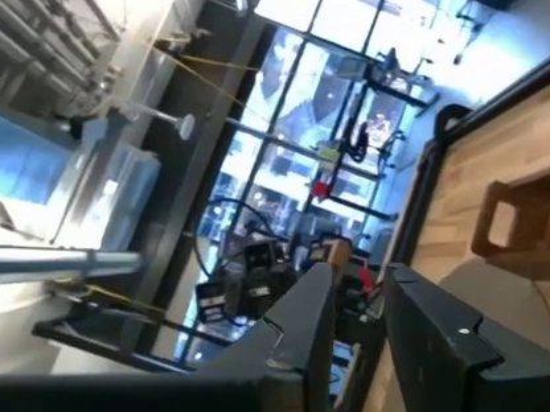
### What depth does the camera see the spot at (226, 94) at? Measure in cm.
469.5 cm

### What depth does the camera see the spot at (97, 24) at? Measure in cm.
338.9 cm

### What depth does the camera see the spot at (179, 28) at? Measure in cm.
454.4 cm

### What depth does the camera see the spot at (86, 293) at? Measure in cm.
448.0 cm

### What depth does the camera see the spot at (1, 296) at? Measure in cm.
319.9 cm

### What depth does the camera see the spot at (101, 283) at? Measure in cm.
449.1 cm

